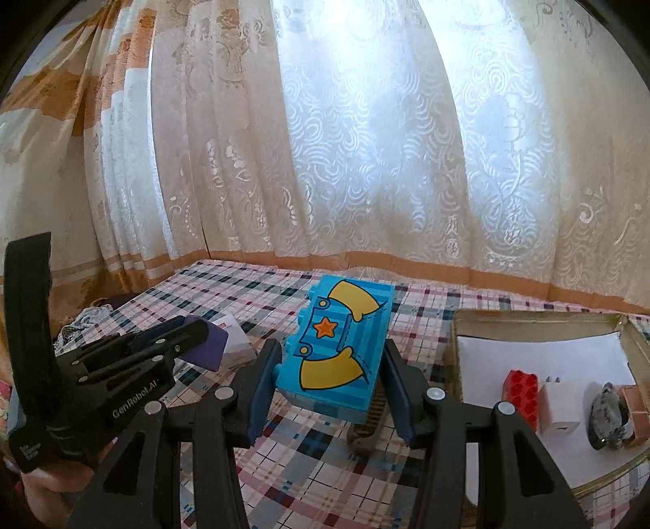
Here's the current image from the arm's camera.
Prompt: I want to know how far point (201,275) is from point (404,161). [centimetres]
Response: Best guess: 48 cm.

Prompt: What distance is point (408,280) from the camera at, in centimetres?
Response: Looks like 40 cm.

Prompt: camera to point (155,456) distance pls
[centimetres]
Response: It's 4 cm away.

